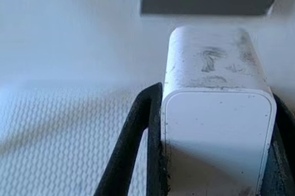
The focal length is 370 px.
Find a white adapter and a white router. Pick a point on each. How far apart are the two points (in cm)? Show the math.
White adapter: at (216, 131), depth ~ 10.0 cm
White router: at (40, 160), depth ~ 25.1 cm
Difference across the image ~ 10.6 cm
Depth difference = 25.1 - 10.0 = 15.1 cm
Straight-line distance = sqrt(difference across the image**2 + depth difference**2) = sqrt(10.6**2 + 15.1**2) = 18.4 cm
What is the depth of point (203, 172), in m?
0.11
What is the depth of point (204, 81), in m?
0.10
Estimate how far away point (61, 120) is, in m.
0.27
